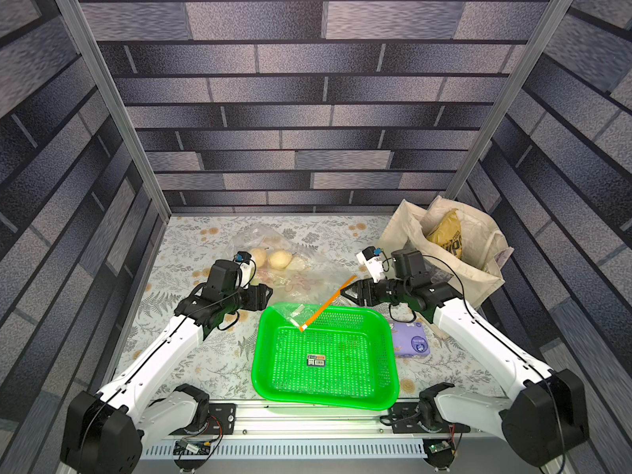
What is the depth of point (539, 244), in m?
0.768
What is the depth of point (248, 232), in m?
1.146
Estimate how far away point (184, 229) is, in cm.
118.5
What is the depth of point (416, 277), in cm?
63.4
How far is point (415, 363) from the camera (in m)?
0.850
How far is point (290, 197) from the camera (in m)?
1.210
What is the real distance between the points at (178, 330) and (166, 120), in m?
0.732
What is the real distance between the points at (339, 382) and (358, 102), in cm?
85.4
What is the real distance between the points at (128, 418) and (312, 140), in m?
0.914
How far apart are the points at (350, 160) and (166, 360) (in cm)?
89.6
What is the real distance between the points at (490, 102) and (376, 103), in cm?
35.7
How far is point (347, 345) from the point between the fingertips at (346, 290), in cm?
19.5
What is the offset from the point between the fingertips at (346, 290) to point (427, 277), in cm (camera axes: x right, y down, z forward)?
15.0, -6.0, -16.3
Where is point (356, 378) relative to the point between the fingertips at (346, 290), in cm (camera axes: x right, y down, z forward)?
3.1, 25.3, 1.5
